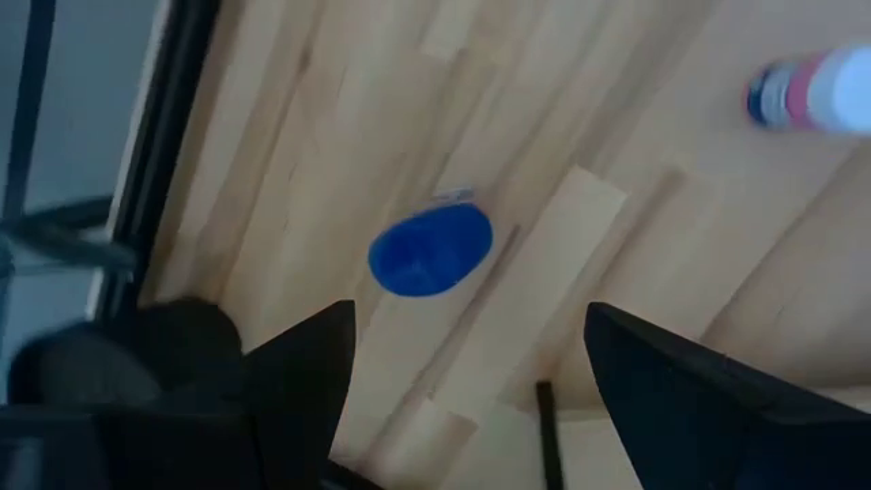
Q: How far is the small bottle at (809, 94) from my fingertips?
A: 205 mm away.
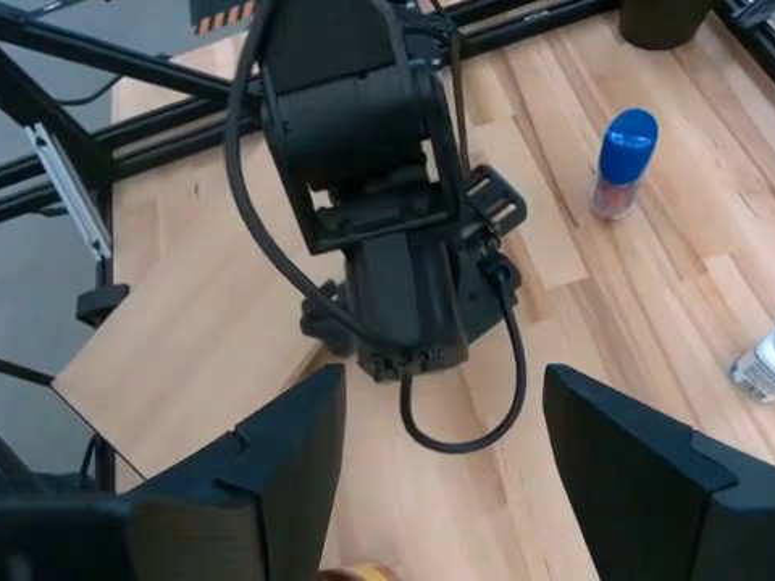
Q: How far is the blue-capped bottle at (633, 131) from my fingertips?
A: 390 mm away.
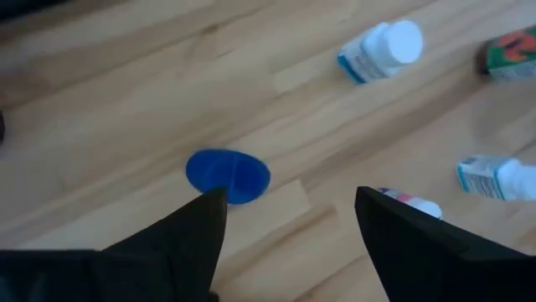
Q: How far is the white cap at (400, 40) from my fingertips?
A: 214 mm away.
